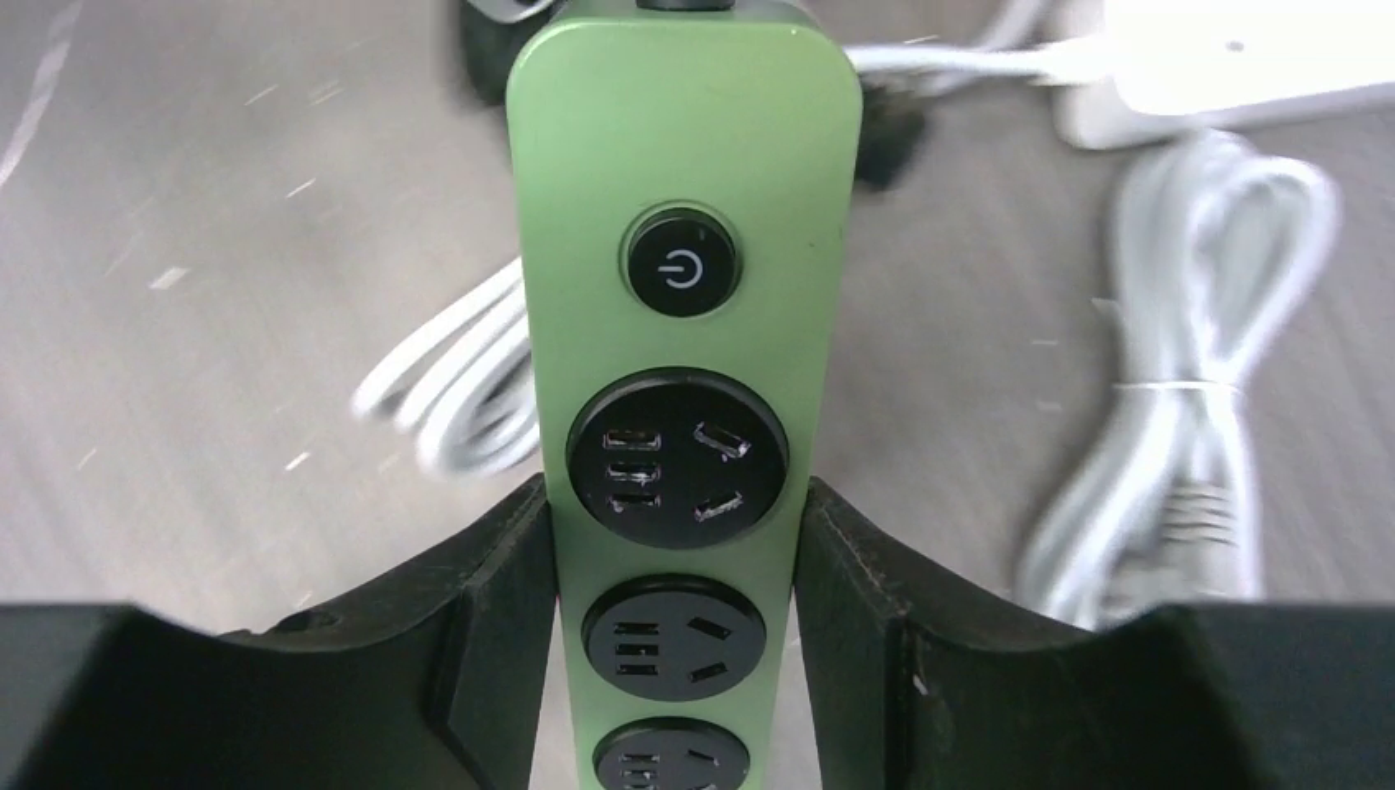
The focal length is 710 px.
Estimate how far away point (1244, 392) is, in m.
0.23
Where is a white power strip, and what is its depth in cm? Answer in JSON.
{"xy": [1223, 65], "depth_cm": 19.8}
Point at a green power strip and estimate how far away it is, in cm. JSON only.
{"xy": [685, 111], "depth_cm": 8.9}
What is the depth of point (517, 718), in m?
0.10
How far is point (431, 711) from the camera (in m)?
0.07
